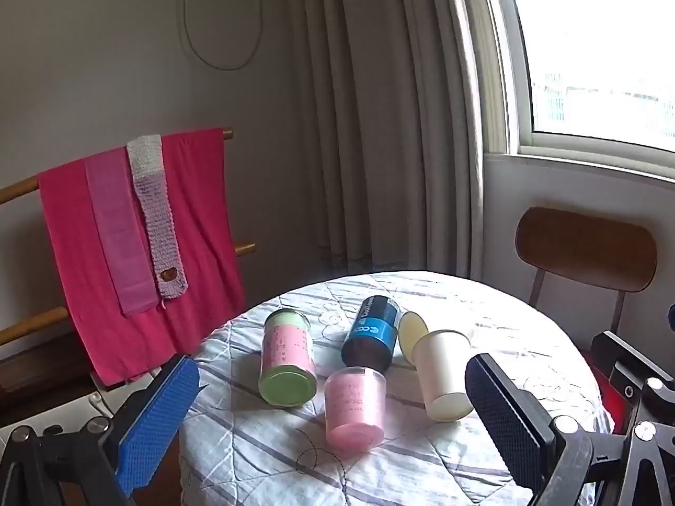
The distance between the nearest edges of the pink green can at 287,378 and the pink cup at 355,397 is 3.1 centimeters.
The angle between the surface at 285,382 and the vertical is 3°.
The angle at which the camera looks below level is 20°.
